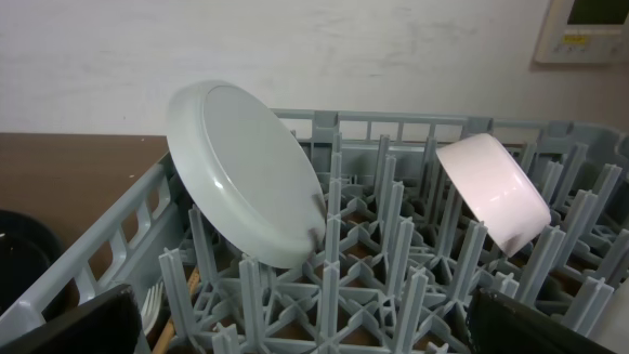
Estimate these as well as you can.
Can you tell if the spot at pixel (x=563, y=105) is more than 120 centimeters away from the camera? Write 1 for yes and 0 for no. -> 0
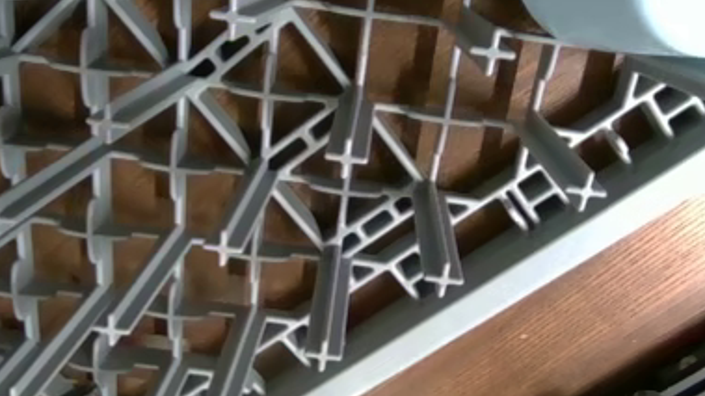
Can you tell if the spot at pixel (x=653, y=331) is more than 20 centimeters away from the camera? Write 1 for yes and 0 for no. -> 1
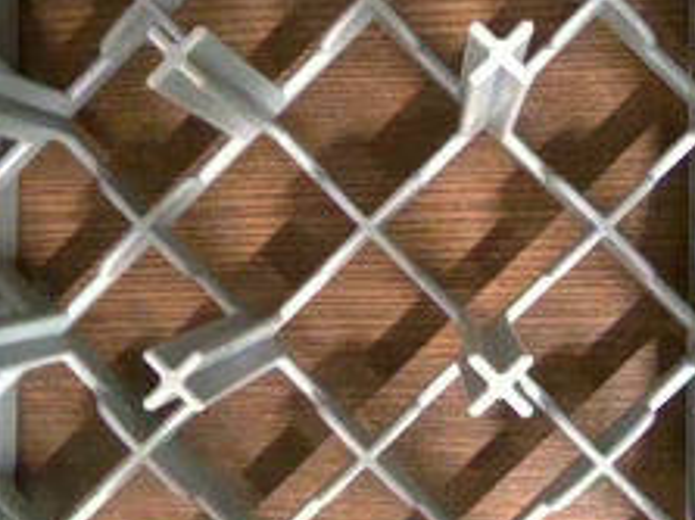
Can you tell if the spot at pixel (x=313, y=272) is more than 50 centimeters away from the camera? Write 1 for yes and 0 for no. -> 0
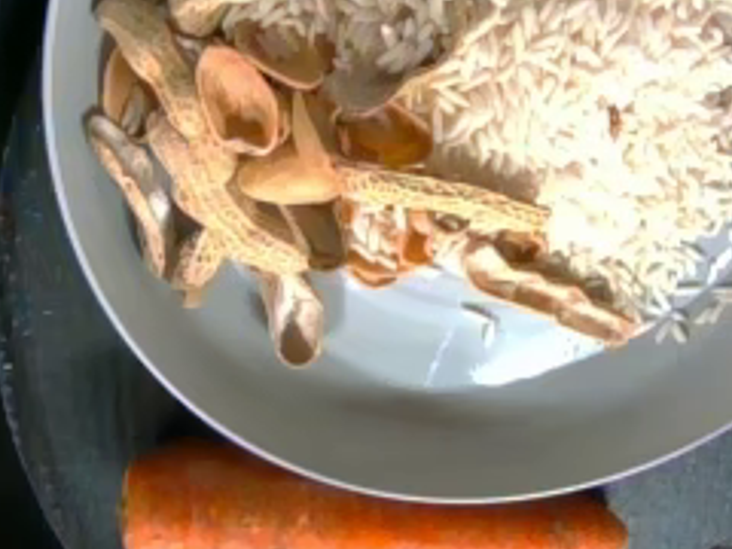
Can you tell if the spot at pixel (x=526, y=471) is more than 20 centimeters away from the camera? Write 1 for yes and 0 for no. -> 1
